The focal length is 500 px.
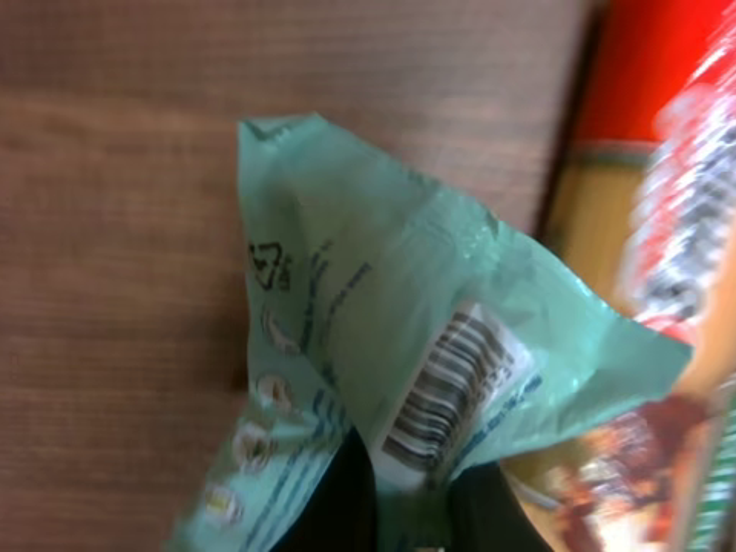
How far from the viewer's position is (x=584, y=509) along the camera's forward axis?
141mm

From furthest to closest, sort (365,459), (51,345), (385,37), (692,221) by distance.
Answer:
(51,345), (385,37), (692,221), (365,459)

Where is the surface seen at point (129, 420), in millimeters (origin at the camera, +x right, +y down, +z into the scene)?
(-84, 51, 182)

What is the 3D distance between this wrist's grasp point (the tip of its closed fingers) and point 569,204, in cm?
9.4

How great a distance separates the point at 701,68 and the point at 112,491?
23.2 centimetres

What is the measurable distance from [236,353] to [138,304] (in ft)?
0.12

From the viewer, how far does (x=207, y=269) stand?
173 mm

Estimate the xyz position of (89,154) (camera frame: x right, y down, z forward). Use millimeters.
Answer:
(-90, -40, 169)

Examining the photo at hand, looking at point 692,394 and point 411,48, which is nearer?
point 692,394

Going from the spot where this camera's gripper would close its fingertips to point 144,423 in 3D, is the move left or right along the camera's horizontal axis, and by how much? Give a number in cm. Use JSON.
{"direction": "left", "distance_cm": 8.5}

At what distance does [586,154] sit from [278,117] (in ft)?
0.32

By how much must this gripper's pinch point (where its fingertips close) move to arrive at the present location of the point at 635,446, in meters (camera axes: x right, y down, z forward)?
(0.071, 0.015, 0.043)

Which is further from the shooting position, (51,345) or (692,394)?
(51,345)

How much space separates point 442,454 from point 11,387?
0.17 metres

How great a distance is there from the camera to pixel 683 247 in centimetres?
12.6

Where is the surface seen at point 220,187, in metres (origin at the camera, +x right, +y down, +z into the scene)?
(-0.048, -0.029, 0.168)

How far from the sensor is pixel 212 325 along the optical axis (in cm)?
17.6

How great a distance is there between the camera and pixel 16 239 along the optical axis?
0.17 metres

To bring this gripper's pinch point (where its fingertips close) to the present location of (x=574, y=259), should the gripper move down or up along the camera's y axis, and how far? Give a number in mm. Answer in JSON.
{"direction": "up", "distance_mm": 39}

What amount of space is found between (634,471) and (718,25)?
12.3 centimetres

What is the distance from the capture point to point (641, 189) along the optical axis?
130 mm

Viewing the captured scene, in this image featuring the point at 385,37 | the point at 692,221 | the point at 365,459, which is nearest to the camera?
the point at 365,459

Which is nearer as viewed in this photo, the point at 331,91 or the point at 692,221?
the point at 692,221

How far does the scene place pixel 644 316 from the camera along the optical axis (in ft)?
0.43

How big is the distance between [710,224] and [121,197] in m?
0.18

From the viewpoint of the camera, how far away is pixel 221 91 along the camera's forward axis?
0.16 meters

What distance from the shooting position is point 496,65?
159mm
